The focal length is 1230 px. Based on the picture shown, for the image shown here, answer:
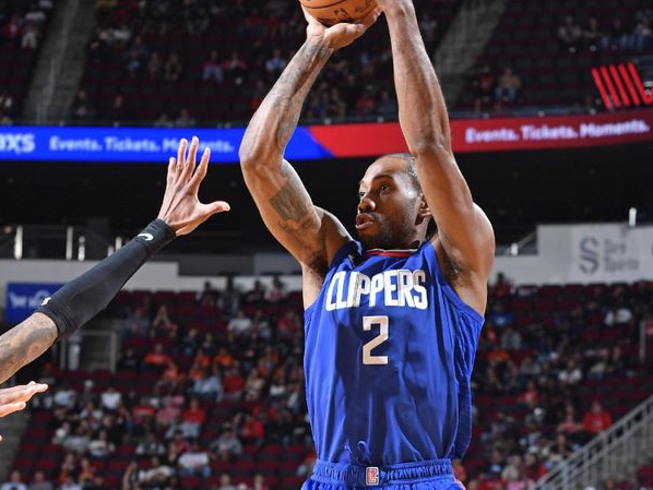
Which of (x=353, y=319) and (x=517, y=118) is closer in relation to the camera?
(x=353, y=319)

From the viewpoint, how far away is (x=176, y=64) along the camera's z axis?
24218 mm

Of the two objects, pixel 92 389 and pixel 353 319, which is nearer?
pixel 353 319

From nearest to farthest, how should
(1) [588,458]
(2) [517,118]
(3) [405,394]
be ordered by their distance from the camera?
(3) [405,394], (1) [588,458], (2) [517,118]

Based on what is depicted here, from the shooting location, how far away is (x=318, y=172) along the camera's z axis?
2309 cm

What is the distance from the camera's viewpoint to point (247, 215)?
84.8 feet

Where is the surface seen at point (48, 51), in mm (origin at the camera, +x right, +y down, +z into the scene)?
(-5687, -3955, 25255)

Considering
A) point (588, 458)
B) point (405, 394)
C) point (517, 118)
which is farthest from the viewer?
point (517, 118)

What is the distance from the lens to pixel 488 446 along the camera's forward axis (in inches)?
690

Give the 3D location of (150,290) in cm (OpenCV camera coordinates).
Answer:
(-329, 86, 2294)

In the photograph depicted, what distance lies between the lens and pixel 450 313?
13.6ft

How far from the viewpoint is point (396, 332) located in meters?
4.04

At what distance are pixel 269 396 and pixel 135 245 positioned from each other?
49.0 feet

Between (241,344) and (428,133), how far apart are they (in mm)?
17273

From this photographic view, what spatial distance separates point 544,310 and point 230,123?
6.52 meters

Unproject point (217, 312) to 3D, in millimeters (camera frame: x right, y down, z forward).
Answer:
(-1959, 1221, 22130)

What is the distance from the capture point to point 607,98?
21.2 m

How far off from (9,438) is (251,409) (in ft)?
14.1

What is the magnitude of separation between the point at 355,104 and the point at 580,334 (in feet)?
19.8

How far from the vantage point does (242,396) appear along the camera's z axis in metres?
19.5

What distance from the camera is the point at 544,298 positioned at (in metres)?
21.6

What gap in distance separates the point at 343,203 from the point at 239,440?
27.3ft

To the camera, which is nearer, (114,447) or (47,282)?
(114,447)
